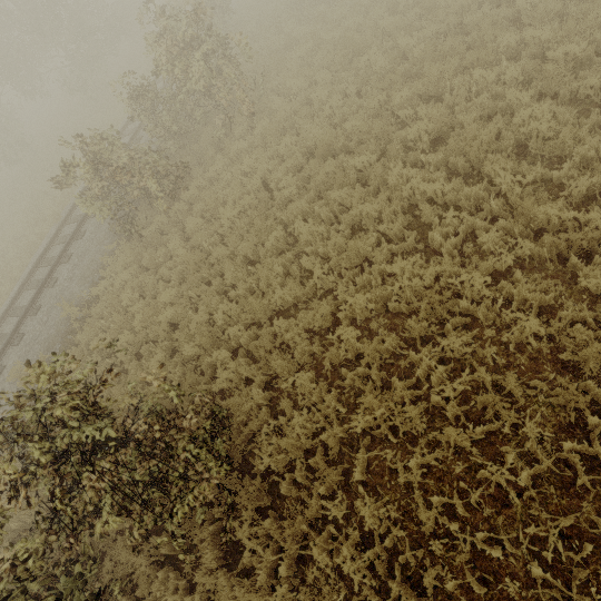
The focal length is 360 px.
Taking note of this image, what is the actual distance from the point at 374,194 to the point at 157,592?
839 centimetres

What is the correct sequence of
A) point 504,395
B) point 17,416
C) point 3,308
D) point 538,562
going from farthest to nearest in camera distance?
point 3,308 > point 504,395 > point 538,562 > point 17,416

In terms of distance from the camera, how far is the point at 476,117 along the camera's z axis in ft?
24.5

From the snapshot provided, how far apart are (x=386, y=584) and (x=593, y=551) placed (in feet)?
7.79

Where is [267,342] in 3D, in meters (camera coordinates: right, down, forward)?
(-0.63, 0.77, 6.80)

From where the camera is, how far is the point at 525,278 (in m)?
5.52

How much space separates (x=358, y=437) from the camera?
578 cm

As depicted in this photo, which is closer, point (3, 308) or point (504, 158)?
point (504, 158)

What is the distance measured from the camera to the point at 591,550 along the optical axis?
3.99m

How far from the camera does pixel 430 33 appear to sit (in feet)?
31.5

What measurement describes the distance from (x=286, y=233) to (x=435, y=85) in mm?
5037

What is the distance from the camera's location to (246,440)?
662 centimetres

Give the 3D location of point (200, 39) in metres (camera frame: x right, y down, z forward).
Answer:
(-3.31, -8.66, 11.26)

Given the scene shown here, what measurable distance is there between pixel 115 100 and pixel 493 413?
26214 mm

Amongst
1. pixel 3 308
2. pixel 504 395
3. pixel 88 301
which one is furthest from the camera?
pixel 3 308

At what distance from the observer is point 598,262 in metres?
5.20

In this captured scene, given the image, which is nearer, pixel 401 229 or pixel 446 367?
pixel 446 367

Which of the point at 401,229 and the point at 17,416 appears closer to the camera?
the point at 17,416

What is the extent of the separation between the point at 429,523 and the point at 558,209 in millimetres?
4839

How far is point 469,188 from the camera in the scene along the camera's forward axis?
21.5 feet

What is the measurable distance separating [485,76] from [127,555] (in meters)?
11.4

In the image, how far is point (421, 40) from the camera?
32.2 feet
